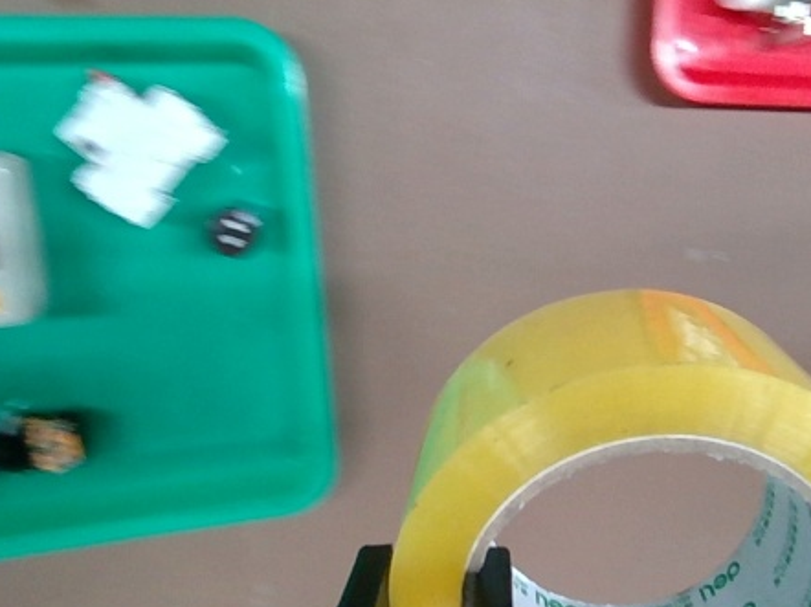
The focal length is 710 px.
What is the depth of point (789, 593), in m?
0.166
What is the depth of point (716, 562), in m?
0.659
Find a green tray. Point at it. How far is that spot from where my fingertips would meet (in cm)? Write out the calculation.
Where the fingertips would meet: at (434, 586), depth ≈ 16.4 cm
Green tray: at (189, 351), depth ≈ 48.6 cm
Ahead = object depth - fingertip depth = 48.6 - 16.4 = 32.2 cm
Right of the fingertips ≈ -18.8 cm
Down from the fingertips ≈ -3.9 cm
Distance = √(ahead² + right² + down²) = √(32.2² + (-18.8)² + (-3.9)²) = 37.5 cm
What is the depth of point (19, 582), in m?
0.498
